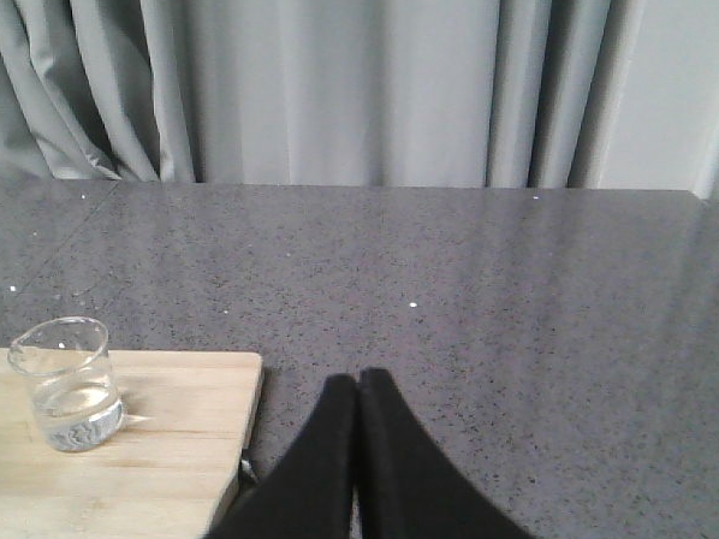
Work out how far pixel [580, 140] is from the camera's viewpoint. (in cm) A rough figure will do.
About 69 centimetres

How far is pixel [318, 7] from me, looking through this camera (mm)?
About 596 millimetres

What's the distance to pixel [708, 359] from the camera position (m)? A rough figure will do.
About 0.44 metres

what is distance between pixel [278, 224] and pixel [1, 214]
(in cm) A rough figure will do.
About 29 centimetres

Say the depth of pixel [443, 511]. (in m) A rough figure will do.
About 0.07 metres

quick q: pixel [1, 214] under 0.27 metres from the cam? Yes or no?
No

